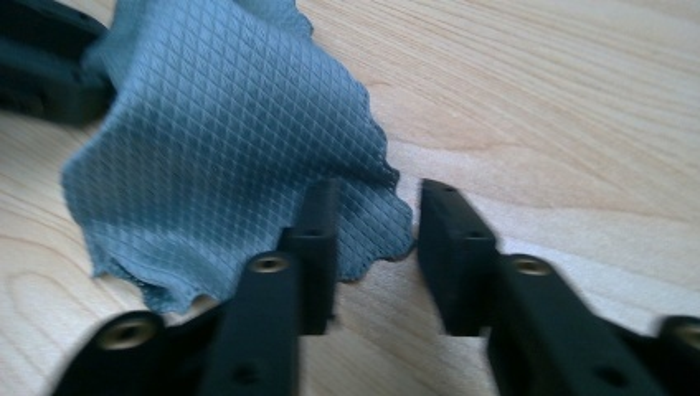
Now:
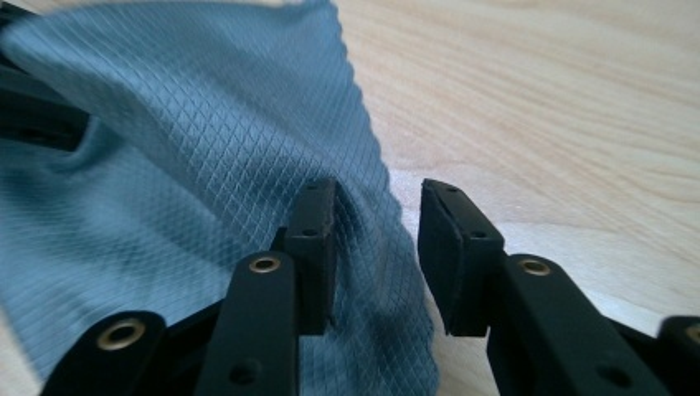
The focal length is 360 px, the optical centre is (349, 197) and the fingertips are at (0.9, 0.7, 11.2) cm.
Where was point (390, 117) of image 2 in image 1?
[437, 98]
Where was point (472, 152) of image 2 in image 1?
[526, 135]
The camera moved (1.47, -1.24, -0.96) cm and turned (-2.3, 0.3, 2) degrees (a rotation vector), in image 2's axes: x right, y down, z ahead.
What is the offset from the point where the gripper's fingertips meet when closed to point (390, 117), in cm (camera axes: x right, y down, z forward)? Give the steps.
Match in image 1: (437, 98)
Lens distortion: small
Without the rotation = (437, 98) rotated by (2.3, -0.3, -2) degrees = (432, 79)
Shift in x = 432 - 390 = 42 px
Pixels from centre = 432 - 349 = 83 px
Depth = (focal length · move right - pixels from centre · move ahead) / shift = (360 · 1.47 - 83 · (-0.96)) / 42 = (529.2 - (-79.68)) / 42 = 608.88 / 42 = 14.5 cm
Right of the camera = (x - centre x) · depth / focal length = (390 - 349) · 14.5 / 360 = 1.7 cm
Down from the camera = (y - centre y) · depth / focal length = (117 - 197) · 14.5 / 360 = -3.2 cm
Offset = (right, down, depth) - fingertips = (1.7, -3.2, 14.5) - (0.9, 0.7, 11.2) = (0.8, -3.9, 3.3) cm
Between the fingers? no
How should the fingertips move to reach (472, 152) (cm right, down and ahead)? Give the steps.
Match in image 1: (526, 135)
Lens distortion: small
Without the rotation = (526, 135) rotated by (2.3, -0.3, -2) degrees = (523, 114)
Shift in x = 523 - 472 = 51 px
Pixels from centre = 523 - 349 = 174 px
Depth = (focal length · move right - pixels from centre · move ahead) / shift = (360 · 1.47 - 174 · (-0.96)) / 51 = (529.2 - (-167.04)) / 51 = 696.24 / 51 = 13.7 cm
Right of the camera = (x - centre x) · depth / focal length = (472 - 349) · 13.7 / 360 = 4.7 cm
Down from the camera = (y - centre y) · depth / focal length = (152 - 197) · 13.7 / 360 = -1.7 cm
Offset = (right, down, depth) - fingertips = (4.7, -1.7, 13.7) - (0.9, 0.7, 11.2) = (3.8, -2.4, 2.5) cm
Between the fingers? no
